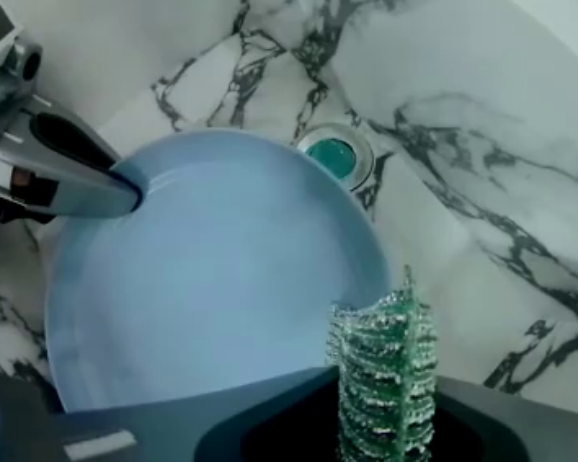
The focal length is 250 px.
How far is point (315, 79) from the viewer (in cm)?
20.3

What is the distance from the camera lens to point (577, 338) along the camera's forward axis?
0.220 ft

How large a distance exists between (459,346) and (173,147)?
236 millimetres

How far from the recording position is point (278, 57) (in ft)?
0.719

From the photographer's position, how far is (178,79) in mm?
237

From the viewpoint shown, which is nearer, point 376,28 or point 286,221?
point 376,28

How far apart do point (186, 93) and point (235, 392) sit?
0.819ft

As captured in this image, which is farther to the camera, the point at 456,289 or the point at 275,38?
the point at 275,38

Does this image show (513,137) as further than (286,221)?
No

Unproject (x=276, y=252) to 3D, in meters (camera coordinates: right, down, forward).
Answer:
(-0.008, 0.013, 0.160)

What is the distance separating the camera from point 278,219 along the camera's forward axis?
0.162 m

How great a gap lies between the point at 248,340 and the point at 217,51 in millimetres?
272

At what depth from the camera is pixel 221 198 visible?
0.174m

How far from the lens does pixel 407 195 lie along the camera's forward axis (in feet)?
0.523

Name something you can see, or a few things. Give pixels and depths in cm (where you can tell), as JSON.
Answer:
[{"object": "marble sink", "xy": [502, 167], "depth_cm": 8.5}, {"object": "green mesh scrubber", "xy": [379, 394]}]

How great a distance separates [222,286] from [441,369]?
6.10 inches

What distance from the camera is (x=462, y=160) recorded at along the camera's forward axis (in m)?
0.109

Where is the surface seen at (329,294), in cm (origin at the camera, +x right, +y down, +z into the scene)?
(2.3, 3.9, 14.7)
